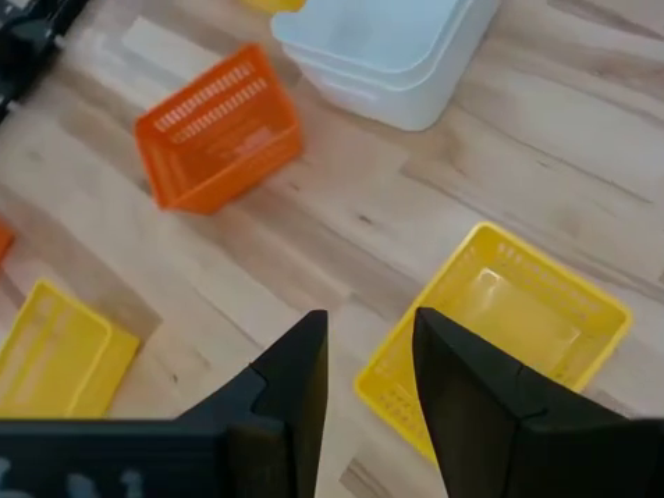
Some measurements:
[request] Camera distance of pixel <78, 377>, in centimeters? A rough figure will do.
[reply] 47 centimeters.
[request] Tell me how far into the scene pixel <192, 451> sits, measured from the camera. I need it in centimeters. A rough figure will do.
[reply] 3 centimeters.
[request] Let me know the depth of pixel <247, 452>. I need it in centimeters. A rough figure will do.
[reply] 4 centimeters.
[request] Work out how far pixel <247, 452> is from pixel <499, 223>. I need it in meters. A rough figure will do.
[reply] 0.37 meters.
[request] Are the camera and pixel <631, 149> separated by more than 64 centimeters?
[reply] Nope.
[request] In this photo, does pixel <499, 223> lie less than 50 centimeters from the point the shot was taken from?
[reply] Yep.
